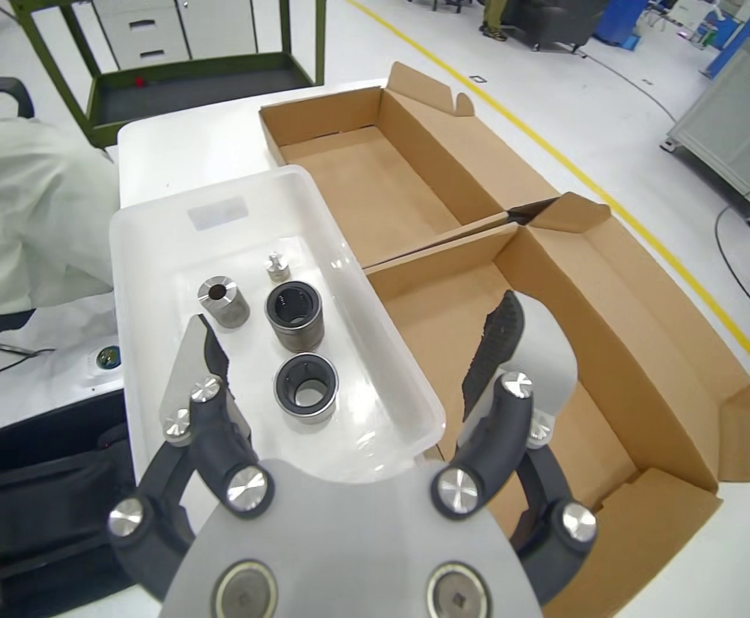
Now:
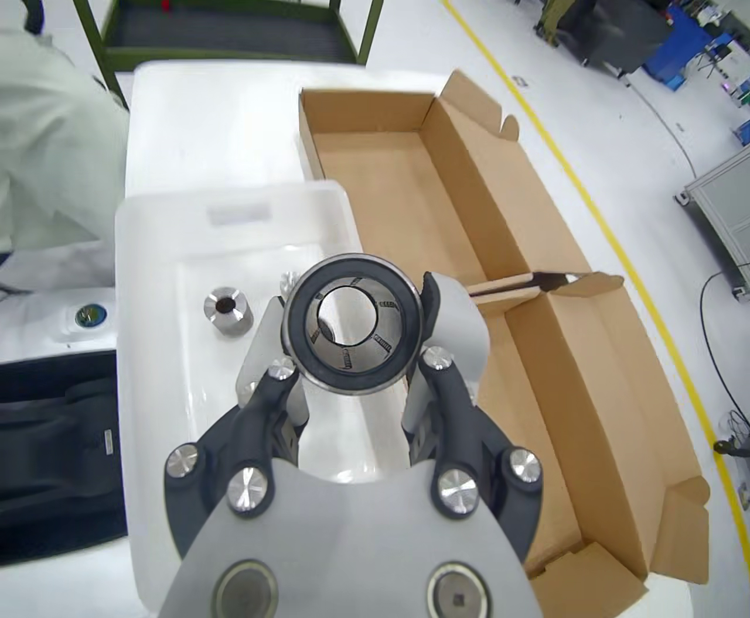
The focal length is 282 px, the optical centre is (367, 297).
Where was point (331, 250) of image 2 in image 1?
[313, 238]
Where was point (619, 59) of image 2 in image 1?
[569, 36]
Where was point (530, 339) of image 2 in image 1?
[524, 276]
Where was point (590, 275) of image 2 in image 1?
[563, 198]
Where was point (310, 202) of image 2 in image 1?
[280, 190]
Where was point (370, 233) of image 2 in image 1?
[346, 217]
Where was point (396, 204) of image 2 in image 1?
[367, 188]
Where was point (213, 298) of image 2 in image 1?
[206, 286]
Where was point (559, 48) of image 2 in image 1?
[508, 40]
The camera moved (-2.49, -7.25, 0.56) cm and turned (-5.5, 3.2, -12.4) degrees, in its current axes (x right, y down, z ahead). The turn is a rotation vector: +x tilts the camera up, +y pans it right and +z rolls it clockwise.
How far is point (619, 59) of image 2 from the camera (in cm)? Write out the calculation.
In image 1: (569, 36)
Lens distortion: too large to triangulate
Estimated depth ≈ 245.2 cm
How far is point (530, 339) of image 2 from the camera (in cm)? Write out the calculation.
In image 1: (524, 276)
Lens distortion: small
With the camera's turn undone = (524, 276) rotated by (5.5, -3.2, 12.4) degrees = (509, 282)
Disparity in y = 282 - 339 = -57 px
Pixels from centre = 282 - 297 = -15 px
Depth = (focal length · move down - pixels from centre · move ahead) / disparity = (282 · (-7.25) - (-15) · 0.56) / (-57) = (-2044.5 - (-8.4)) / (-57) = -2036.1 / (-57) = 35.7 cm
